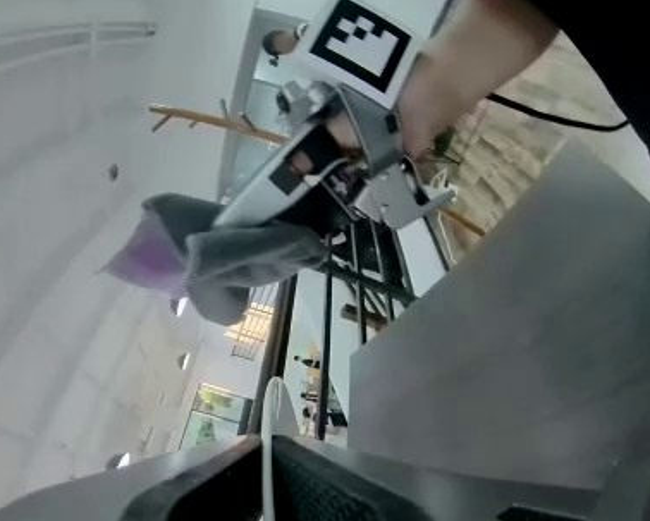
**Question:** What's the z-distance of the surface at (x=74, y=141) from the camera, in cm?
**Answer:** Maybe 208.2 cm.

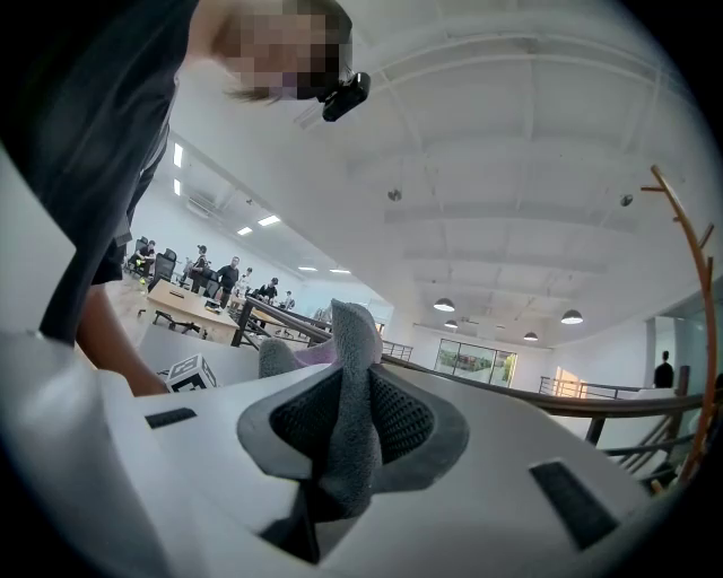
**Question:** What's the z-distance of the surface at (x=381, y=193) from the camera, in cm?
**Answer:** Maybe 315.7 cm.

